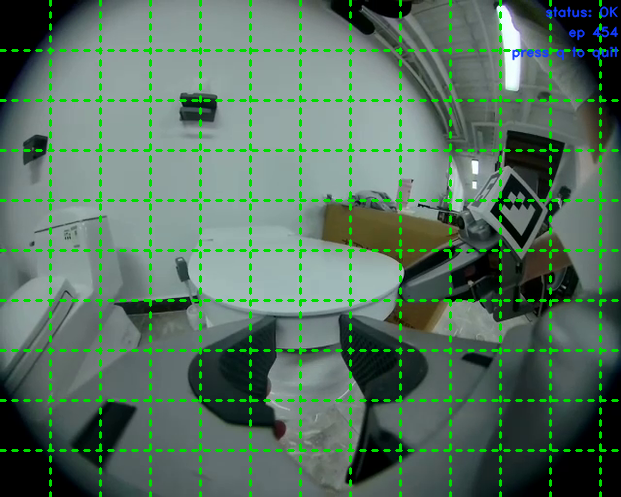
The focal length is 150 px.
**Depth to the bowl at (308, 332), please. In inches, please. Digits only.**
3.7

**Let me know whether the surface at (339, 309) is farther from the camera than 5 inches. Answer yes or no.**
no

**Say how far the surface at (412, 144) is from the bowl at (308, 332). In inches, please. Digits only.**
87.4

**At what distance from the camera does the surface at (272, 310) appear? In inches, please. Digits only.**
3.6

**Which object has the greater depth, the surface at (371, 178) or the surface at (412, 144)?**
surface at (412, 144)

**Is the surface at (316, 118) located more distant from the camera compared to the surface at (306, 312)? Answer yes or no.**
yes

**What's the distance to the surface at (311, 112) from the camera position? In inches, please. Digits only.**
28.2

